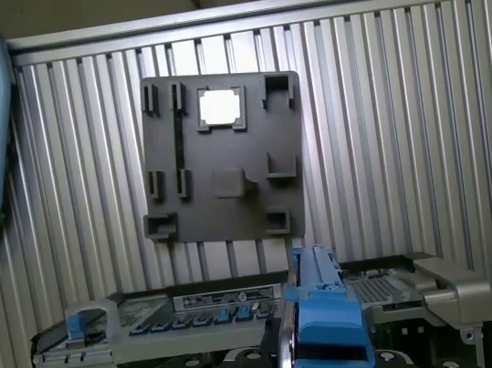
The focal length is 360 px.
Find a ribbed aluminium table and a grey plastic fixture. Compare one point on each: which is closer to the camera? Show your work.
Ribbed aluminium table: pixel (431, 137), depth ≈ 47.2 cm
Grey plastic fixture: pixel (224, 182), depth ≈ 33.6 cm
Depths: 33.6 < 47.2
Closer: grey plastic fixture
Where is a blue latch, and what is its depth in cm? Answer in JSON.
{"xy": [76, 324], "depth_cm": 32.2}
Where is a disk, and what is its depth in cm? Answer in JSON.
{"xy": [287, 346], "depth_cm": 11.7}
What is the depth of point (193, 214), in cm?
47.3
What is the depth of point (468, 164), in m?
0.473
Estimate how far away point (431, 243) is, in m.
0.478
